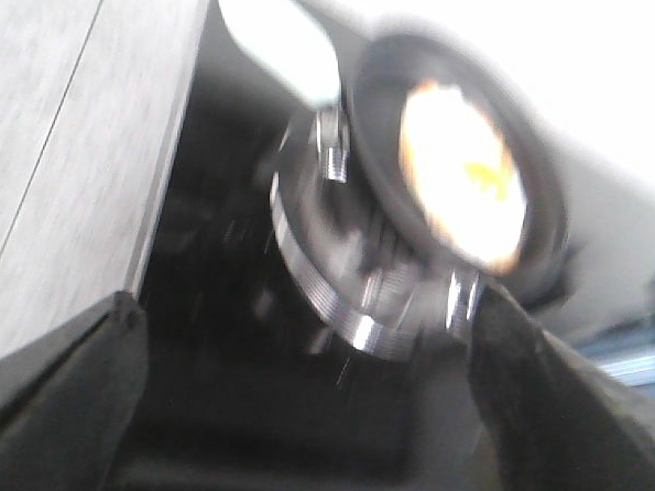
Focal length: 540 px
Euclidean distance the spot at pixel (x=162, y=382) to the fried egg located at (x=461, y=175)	8 inches
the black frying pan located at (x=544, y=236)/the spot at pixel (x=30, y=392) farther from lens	the black frying pan located at (x=544, y=236)
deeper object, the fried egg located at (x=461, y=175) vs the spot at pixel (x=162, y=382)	the fried egg located at (x=461, y=175)
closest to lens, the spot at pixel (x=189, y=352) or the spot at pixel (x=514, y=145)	the spot at pixel (x=189, y=352)
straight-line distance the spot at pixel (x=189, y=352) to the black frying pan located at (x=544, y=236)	9 inches
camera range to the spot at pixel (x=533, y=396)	3 inches
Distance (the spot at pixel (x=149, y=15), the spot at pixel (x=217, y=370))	9 inches
